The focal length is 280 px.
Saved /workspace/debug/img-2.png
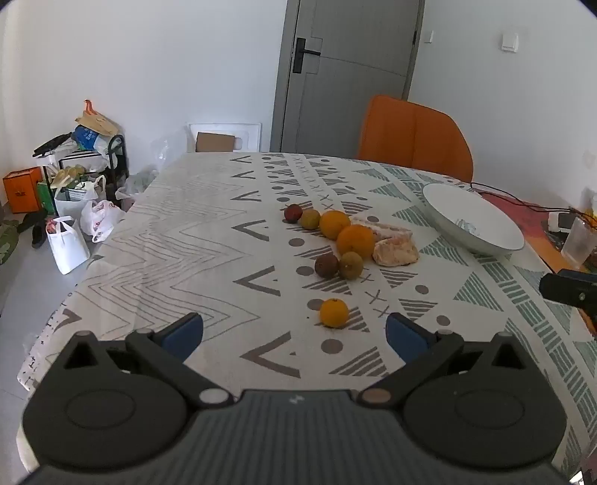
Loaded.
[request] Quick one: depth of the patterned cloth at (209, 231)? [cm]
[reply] about 31.9 cm
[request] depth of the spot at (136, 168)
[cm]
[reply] about 163.4 cm
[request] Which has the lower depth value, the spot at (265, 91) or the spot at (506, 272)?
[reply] the spot at (506, 272)
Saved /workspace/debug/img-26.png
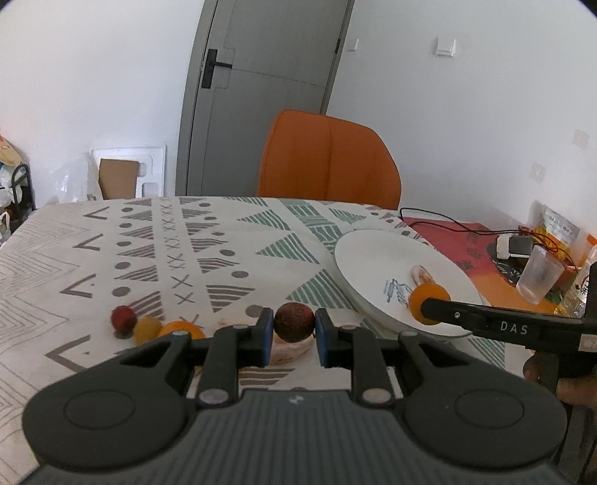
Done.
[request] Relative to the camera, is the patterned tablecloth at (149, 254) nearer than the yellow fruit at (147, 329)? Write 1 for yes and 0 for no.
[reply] 0
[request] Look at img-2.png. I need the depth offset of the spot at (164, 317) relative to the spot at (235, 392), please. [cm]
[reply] about 4.4 cm
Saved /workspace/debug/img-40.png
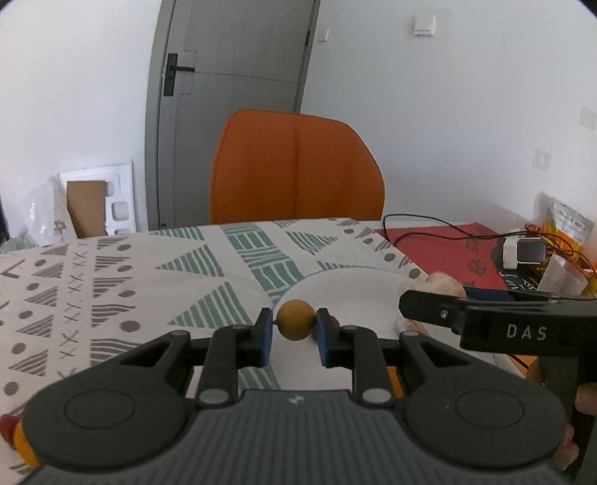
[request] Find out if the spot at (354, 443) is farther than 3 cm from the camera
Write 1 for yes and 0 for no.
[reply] 1
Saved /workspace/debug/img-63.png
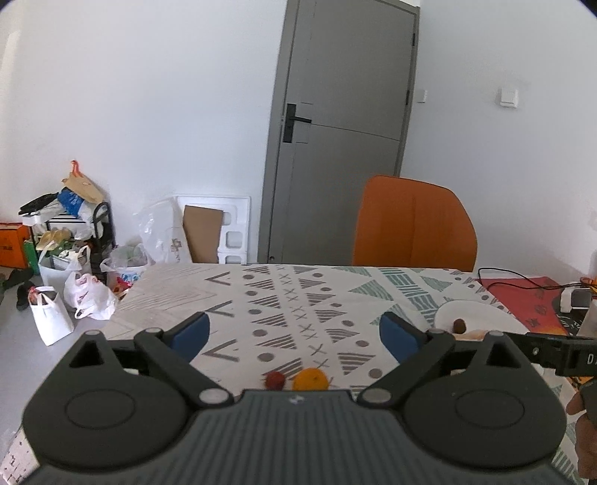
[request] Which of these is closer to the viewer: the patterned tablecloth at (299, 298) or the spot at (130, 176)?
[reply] the patterned tablecloth at (299, 298)
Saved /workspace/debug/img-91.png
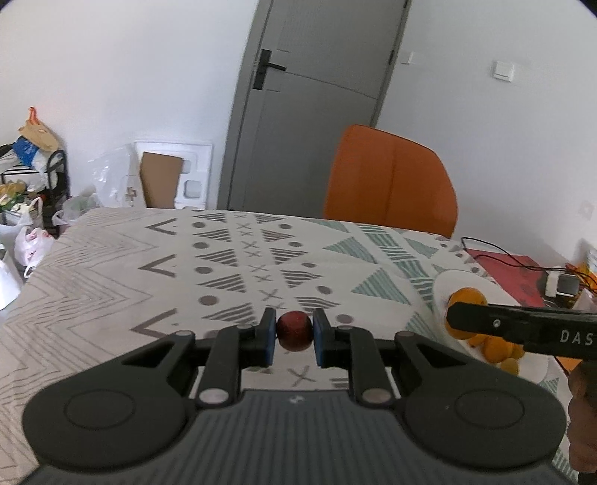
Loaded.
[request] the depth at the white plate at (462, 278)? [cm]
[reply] about 34.9 cm
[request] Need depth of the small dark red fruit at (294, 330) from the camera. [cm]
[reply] about 12.5 cm
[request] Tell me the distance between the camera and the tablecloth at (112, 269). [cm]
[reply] about 25.1 cm
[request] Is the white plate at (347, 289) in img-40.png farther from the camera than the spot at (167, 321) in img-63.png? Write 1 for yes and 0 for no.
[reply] 0
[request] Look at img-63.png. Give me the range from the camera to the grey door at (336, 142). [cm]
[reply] about 159.0 cm
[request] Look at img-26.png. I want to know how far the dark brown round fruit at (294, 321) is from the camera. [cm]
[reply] about 13.8 cm
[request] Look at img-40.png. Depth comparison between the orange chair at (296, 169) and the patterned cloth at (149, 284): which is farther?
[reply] the orange chair
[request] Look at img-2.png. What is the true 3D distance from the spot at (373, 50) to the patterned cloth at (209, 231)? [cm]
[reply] about 174.3 cm
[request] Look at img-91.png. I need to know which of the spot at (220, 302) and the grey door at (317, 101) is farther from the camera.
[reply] the grey door at (317, 101)
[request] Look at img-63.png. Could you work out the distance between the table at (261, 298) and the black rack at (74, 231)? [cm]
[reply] about 161.0 cm
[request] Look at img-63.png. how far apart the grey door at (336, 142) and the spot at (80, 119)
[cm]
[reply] about 165.9 cm
